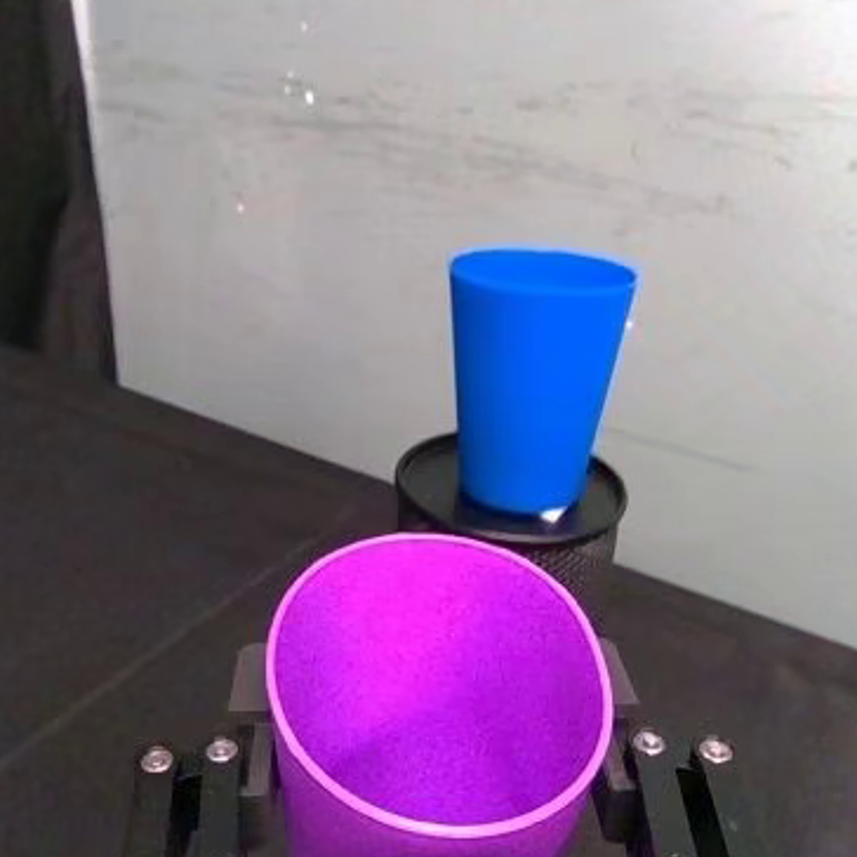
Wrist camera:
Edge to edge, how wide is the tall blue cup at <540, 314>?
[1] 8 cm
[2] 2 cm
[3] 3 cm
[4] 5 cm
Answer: [4]
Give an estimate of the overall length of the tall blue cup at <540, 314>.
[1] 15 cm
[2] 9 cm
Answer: [2]
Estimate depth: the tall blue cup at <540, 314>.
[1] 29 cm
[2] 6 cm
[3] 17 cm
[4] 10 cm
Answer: [1]
